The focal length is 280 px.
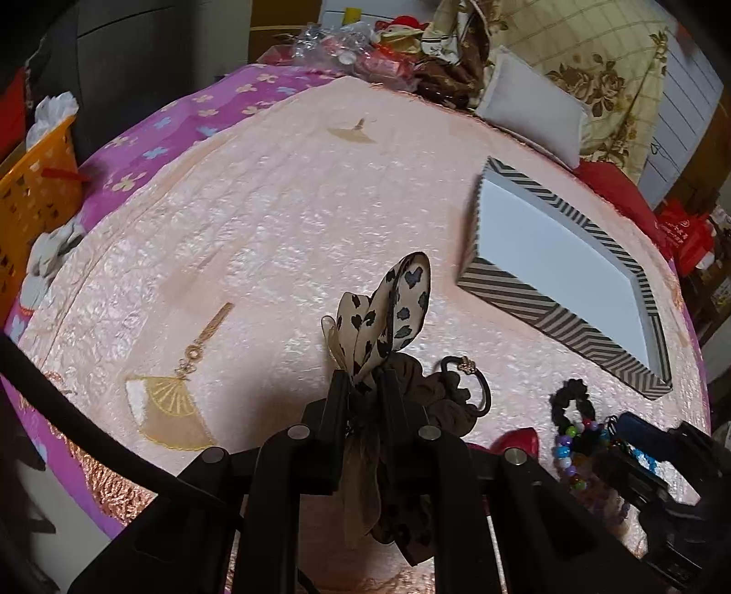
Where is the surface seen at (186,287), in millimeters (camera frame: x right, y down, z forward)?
(-128, -14, 171)

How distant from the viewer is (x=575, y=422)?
165 mm

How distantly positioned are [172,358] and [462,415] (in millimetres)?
178

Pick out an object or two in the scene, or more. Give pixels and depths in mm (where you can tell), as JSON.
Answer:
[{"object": "orange basket", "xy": [37, 192]}, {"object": "white pillow", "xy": [535, 105], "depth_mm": 618}, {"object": "brown scrunchie", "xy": [434, 393]}, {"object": "floral quilt", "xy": [603, 82]}, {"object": "pink bedspread", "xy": [274, 229], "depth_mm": 215}, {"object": "thin black hair tie", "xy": [480, 389]}]

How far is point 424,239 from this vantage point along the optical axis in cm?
24.1

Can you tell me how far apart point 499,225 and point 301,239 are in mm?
214

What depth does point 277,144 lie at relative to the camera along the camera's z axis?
0.953ft

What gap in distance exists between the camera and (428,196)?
0.923 ft

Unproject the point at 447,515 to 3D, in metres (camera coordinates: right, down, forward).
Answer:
(0.018, 0.046, 0.048)

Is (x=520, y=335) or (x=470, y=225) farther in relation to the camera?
(x=470, y=225)

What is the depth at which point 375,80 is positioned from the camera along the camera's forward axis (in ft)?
1.984

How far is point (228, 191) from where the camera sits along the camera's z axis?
231mm

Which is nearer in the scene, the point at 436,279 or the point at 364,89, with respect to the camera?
the point at 436,279

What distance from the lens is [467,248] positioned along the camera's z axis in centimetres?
22.6

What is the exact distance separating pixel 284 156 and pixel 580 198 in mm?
573

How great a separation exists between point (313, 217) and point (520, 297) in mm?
182

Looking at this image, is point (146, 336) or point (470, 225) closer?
point (146, 336)

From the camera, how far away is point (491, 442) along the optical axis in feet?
0.511
